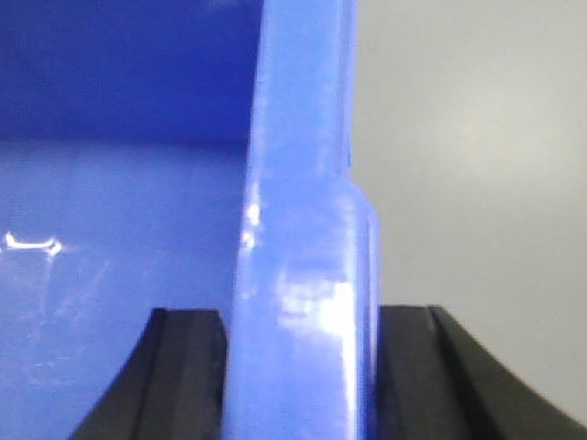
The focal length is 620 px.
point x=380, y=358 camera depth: 10.3cm
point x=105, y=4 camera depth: 22.7cm
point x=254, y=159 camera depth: 11.2cm
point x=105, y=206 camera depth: 30.5cm
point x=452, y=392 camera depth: 9.5cm
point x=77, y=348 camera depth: 28.4cm
